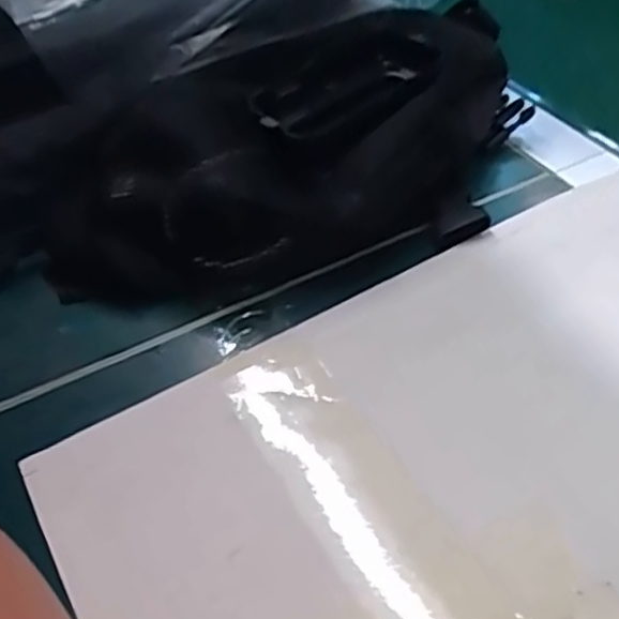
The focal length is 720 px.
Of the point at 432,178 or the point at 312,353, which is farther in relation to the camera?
the point at 432,178

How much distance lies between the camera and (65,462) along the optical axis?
0.314 meters

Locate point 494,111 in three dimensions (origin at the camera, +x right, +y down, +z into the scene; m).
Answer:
(0.109, -0.114, 0.431)

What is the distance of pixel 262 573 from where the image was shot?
0.305 meters

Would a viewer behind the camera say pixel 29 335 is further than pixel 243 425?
Yes

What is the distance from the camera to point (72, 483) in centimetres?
30.7

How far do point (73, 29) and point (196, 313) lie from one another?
168mm

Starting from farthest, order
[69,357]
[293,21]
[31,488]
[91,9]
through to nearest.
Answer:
[293,21] > [91,9] > [69,357] > [31,488]

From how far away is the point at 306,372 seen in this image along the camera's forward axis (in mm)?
328

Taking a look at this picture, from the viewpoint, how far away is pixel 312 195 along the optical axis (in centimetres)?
38.0

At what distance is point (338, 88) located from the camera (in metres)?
0.434

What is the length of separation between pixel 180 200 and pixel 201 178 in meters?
0.016

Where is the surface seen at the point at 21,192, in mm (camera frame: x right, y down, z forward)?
(-153, -61, 412)

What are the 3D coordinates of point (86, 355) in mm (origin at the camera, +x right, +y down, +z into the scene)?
(-108, 23, 361)

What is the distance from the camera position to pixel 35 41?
1.338 ft

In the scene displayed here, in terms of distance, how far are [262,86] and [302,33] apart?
0.162 feet

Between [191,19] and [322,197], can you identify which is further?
[191,19]

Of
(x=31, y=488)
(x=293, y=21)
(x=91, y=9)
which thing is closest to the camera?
(x=31, y=488)

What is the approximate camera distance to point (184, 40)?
429 millimetres

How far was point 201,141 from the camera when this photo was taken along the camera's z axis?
1.261 feet

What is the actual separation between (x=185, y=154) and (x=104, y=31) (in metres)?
0.094

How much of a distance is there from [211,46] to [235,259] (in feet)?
0.442

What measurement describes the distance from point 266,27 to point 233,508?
0.935 ft
